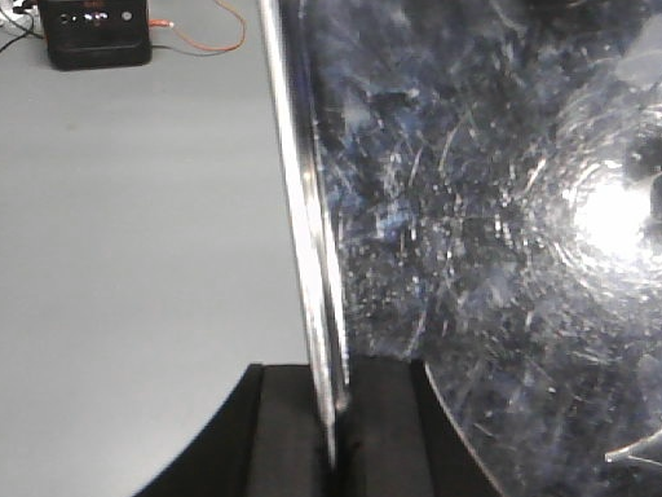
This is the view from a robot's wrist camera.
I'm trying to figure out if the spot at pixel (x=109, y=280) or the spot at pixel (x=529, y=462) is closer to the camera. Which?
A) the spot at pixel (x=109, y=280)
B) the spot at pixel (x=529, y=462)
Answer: B
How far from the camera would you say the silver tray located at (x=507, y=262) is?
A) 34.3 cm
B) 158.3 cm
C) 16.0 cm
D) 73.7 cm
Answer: C
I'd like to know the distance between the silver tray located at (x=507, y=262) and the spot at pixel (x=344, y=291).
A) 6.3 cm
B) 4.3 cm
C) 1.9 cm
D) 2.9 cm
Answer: B
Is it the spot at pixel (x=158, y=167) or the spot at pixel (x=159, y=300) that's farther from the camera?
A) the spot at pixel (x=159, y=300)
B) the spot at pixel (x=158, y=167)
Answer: B
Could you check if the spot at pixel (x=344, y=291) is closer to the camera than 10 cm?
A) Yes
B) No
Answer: B
